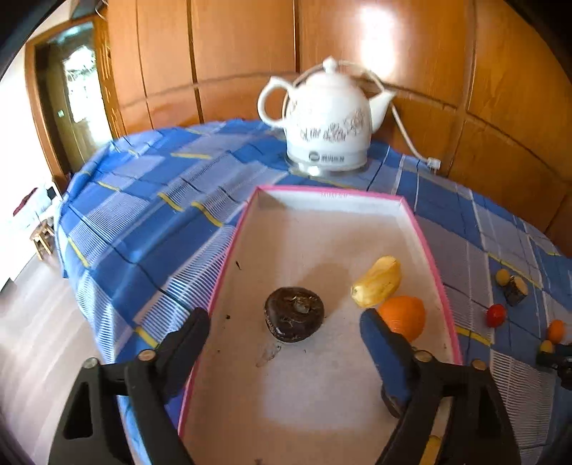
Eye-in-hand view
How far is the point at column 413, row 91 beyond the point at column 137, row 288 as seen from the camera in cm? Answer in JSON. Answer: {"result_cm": 13}
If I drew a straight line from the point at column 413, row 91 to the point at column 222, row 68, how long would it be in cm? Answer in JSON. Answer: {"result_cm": 52}
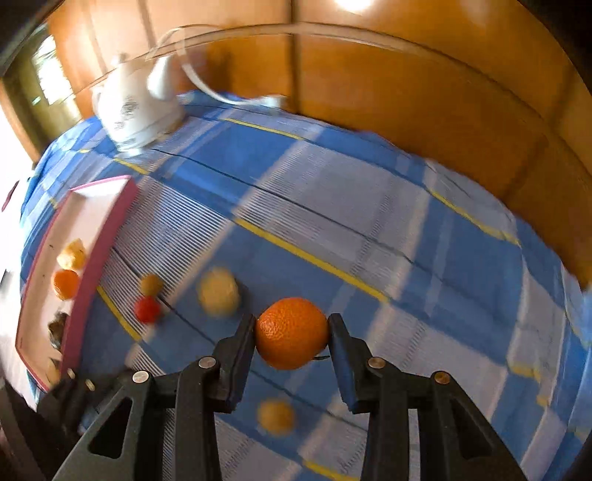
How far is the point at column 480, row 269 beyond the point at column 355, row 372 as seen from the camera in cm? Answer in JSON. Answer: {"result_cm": 12}
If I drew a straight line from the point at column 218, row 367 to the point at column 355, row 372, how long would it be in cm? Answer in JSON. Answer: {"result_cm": 5}
